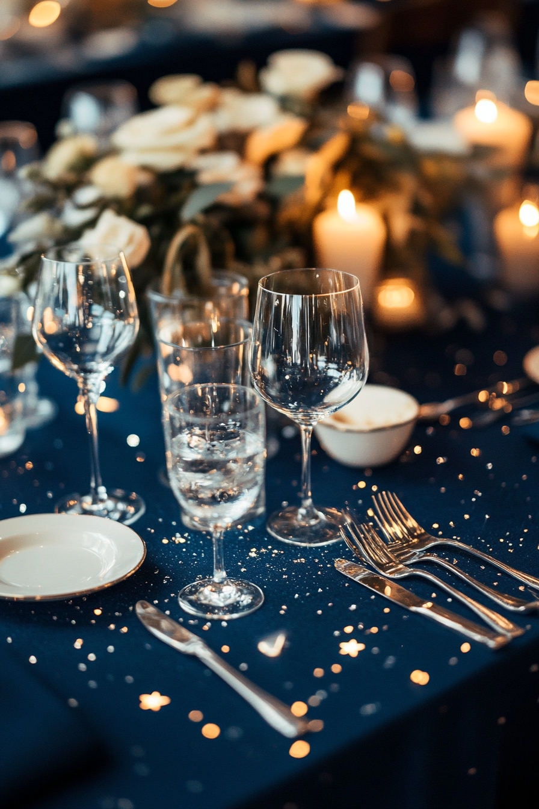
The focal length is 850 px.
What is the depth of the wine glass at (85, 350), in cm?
92.7
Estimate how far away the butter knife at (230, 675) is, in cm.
67.0
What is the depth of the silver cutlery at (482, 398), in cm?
122.3
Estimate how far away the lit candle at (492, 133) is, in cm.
189.5
